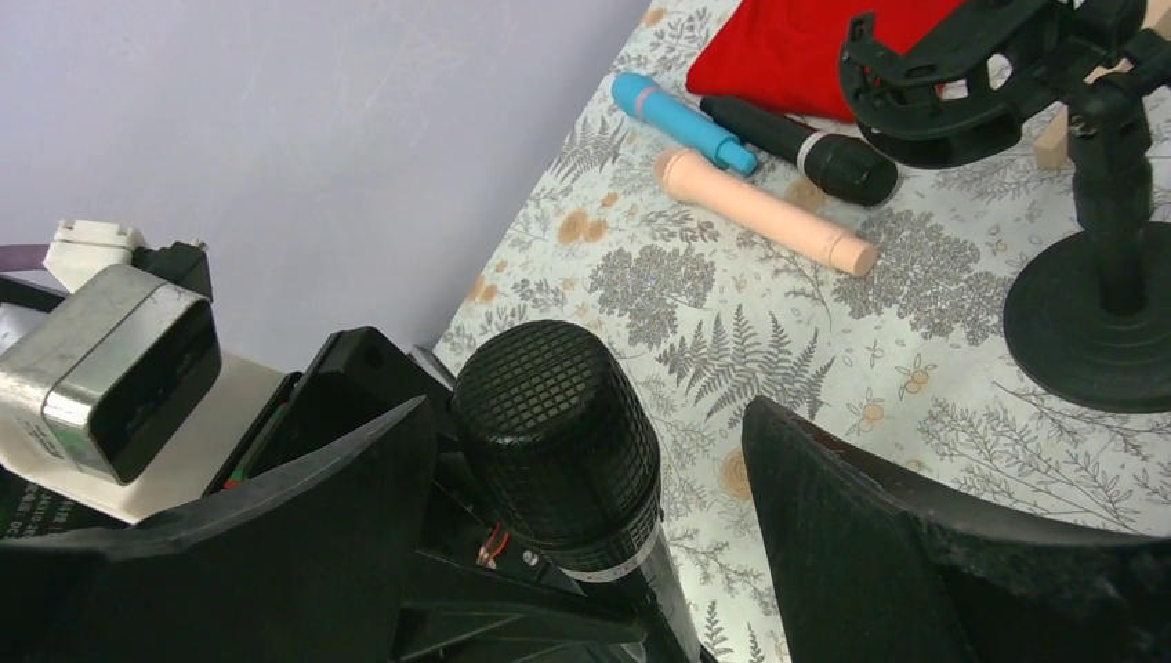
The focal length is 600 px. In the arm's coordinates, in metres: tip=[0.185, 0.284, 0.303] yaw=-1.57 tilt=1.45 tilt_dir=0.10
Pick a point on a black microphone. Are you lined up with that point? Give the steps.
Black microphone: at (558, 441)
Spot straight below the gripper: (587, 411)
Error right in the image ≈ 0.012 m (as if seen from straight overhead; perspective puts the point's pixel left of the landing spot)
Error up in the image ≈ -0.018 m
Image right, in the arm's axes = (cos(yaw), sin(yaw)) = (cos(-1.57), sin(-1.57)) = (0.001, -1.000)
Image up, in the arm's axes = (-sin(yaw), cos(yaw)) = (1.000, 0.001)
Move = error right × image right + error up × image up = 0.012 × (0.001, -1.000) + (-0.018) × (1.000, 0.001) = (-0.018, -0.012) m
New position = tip + move = (0.185, 0.284) + (-0.018, -0.012) = (0.167, 0.272) m
Distance to move = √((-0.018)² + (-0.012)²) = 0.022 m
Lined up (within 0.02 m)? 0.022 ≥ 0.02, so no
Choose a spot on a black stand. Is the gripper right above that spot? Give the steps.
Black stand: at (1087, 307)
Spot straight below the gripper: (587, 411)
Error right in the image ≈ 0.123 m
Error up in the image ≈ 0.119 m
Image right, in the arm's axes = (cos(yaw), sin(yaw)) = (cos(-1.57), sin(-1.57)) = (0.001, -1.000)
Image up, in the arm's axes = (-sin(yaw), cos(yaw)) = (1.000, 0.001)
Move = error right × image right + error up × image up = 0.123 × (0.001, -1.000) + 0.119 × (1.000, 0.001) = (0.119, -0.123) m
New position = tip + move = (0.185, 0.284) + (0.119, -0.123) = (0.304, 0.161) m
Distance to move = √(0.119² + (-0.123)²) = 0.171 m
Lined up (within 0.02 m)? 0.171 ≥ 0.02, so no
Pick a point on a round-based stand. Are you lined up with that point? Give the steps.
Round-based stand: at (1091, 352)
Spot straight below the gripper: (587, 411)
Error right in the image ≈ 0.116 m
Error up in the image ≈ 0.094 m
Image right, in the arm's axes = (cos(yaw), sin(yaw)) = (cos(-1.57), sin(-1.57)) = (0.001, -1.000)
Image up, in the arm's axes = (-sin(yaw), cos(yaw)) = (1.000, 0.001)
Move = error right × image right + error up × image up = 0.116 × (0.001, -1.000) + 0.094 × (1.000, 0.001) = (0.094, -0.116) m
New position = tip + move = (0.185, 0.284) + (0.094, -0.116) = (0.279, 0.168) m
Distance to move = √(0.094² + (-0.116)²) = 0.149 m
Lined up (within 0.02 m)? 0.149 ≥ 0.02, so no
